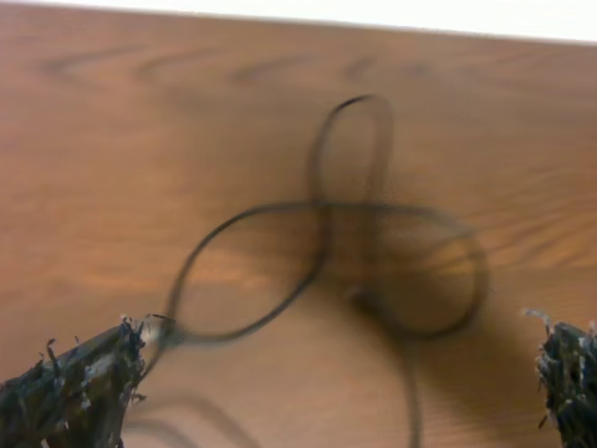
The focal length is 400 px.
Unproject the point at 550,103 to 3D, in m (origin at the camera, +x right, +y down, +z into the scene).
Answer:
(0.342, -0.163, 0.515)

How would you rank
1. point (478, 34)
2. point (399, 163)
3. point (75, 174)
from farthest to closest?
point (478, 34) → point (399, 163) → point (75, 174)

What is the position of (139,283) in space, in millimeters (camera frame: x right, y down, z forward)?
(-138, 52, 368)

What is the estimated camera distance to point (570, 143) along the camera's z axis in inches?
19.20

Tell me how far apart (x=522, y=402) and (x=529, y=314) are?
0.09 m

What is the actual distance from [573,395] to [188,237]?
354 mm

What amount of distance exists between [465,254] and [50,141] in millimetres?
436

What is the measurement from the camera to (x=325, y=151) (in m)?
0.45

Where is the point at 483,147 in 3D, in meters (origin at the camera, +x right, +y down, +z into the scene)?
(0.225, -0.093, 0.471)

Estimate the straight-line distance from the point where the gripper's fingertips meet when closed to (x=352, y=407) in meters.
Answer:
0.27

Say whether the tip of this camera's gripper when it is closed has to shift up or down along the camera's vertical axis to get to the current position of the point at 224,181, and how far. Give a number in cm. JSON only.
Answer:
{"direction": "up", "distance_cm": 7.8}

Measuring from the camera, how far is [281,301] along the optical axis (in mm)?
371

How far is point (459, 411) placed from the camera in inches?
13.44

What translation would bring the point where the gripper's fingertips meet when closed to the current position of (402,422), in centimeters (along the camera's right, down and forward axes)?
(8.0, 13.4, 24.0)

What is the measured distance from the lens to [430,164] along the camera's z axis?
0.45 m

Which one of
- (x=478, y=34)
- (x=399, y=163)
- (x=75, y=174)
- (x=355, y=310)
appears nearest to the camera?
(x=355, y=310)

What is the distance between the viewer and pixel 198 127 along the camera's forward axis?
1.460 ft

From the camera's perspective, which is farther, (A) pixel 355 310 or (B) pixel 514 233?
(B) pixel 514 233

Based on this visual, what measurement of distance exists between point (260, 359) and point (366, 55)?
1.292 ft

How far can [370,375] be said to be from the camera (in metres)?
0.35

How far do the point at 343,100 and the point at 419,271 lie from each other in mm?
225

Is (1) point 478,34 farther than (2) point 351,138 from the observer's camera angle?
Yes

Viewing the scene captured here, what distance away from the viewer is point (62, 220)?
38.7cm

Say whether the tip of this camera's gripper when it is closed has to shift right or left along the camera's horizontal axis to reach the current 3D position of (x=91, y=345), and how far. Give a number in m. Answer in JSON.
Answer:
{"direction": "left", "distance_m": 0.052}

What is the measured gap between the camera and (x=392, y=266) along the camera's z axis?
0.39m

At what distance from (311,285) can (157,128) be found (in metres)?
0.23

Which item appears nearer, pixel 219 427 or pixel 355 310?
pixel 219 427
